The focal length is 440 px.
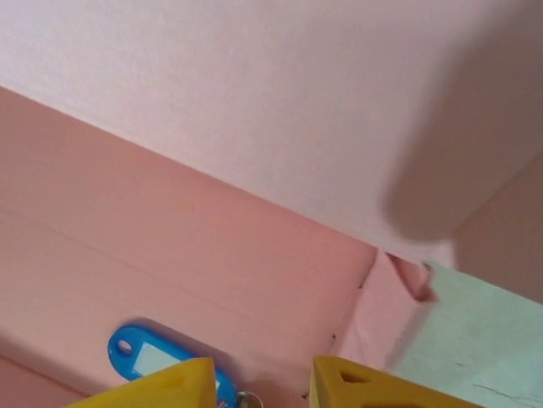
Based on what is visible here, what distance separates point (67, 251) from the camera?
0.487ft

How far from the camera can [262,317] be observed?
146mm

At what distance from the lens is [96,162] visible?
14.1cm

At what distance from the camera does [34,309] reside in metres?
0.155

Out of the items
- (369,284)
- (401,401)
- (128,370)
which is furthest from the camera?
(128,370)

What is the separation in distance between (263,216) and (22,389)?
112 mm

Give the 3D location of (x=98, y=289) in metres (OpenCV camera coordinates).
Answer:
(-0.061, 0.030, 0.150)

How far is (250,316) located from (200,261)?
25 millimetres

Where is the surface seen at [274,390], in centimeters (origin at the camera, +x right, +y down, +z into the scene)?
(0.1, 6.6, 15.1)

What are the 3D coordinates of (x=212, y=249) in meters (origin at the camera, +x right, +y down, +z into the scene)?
(-0.019, 0.015, 0.143)

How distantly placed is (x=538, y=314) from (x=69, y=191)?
0.156 metres

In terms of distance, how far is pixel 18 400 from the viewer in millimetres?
153

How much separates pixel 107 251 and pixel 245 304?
0.051 meters

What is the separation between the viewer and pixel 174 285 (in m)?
0.147

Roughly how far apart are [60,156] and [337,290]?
3.98 inches

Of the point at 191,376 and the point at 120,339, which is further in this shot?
the point at 120,339

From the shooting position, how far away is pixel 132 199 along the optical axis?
0.467 ft

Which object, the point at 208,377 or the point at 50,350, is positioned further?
the point at 50,350

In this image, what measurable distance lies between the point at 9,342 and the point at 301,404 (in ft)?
0.367

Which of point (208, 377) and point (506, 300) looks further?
point (506, 300)

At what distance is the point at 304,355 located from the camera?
0.483 feet

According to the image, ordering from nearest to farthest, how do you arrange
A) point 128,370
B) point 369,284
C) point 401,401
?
point 401,401 → point 369,284 → point 128,370

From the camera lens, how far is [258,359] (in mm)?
149
